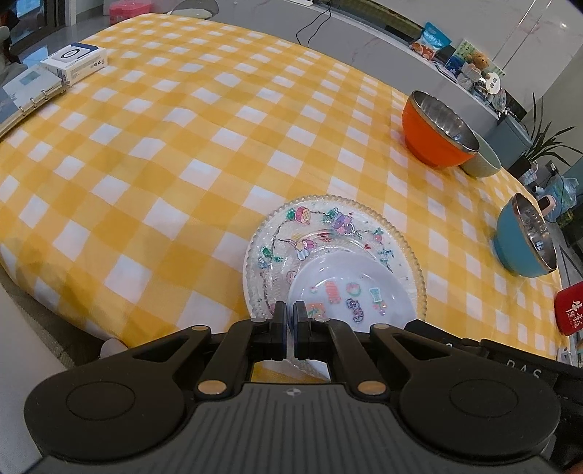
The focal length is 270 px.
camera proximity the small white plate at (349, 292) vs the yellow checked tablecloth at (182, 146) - The small white plate
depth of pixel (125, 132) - 9 inches
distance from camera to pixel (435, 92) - 50 inches
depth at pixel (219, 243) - 8 inches
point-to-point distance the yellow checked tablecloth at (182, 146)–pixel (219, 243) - 4 inches
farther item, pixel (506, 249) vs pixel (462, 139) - Pixel (462, 139)
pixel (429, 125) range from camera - 11 inches
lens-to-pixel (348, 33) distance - 46 inches
